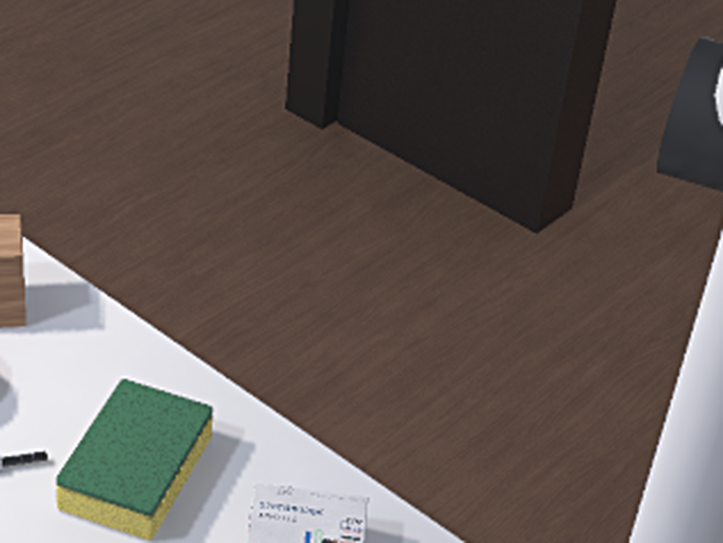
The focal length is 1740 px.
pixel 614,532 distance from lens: 7 feet
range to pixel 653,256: 8 feet
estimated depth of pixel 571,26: 7 feet
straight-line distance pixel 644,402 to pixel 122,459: 4 feet
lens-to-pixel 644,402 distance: 7 feet
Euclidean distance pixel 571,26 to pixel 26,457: 4 feet
